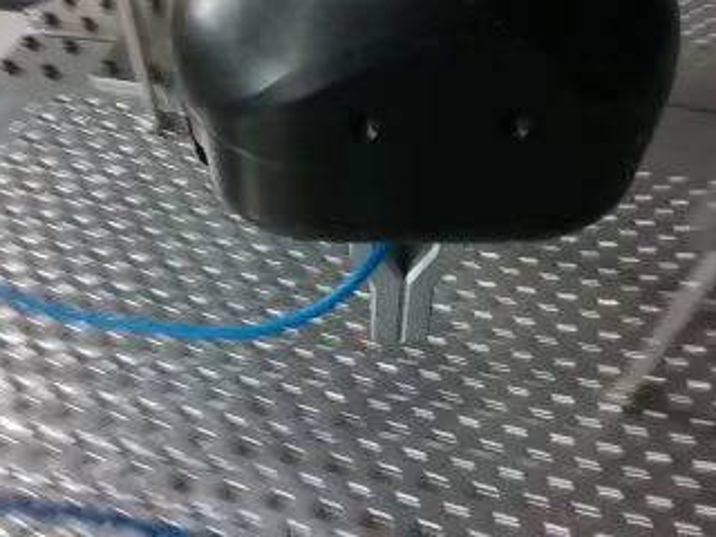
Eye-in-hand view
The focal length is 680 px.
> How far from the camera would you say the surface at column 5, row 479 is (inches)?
11 inches
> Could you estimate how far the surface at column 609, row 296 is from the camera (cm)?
34 centimetres
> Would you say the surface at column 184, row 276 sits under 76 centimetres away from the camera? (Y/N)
Y
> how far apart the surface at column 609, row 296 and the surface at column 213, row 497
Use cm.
21 centimetres
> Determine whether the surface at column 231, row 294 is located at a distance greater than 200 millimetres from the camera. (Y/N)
Y
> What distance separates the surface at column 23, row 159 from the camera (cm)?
41 centimetres
